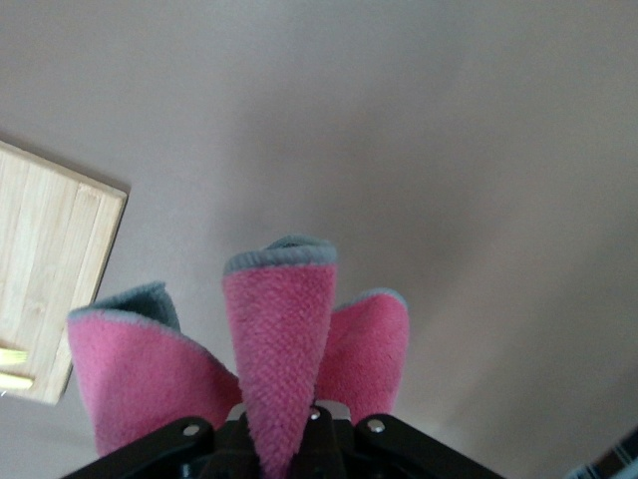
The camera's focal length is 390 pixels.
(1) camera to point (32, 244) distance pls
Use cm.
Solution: 39.0 centimetres, roughly.
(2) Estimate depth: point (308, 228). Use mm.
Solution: I'd say 423 millimetres.
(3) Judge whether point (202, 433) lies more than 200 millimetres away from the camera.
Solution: nope
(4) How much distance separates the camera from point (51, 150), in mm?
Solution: Somewhere near 368 millimetres.
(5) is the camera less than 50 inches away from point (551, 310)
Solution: yep
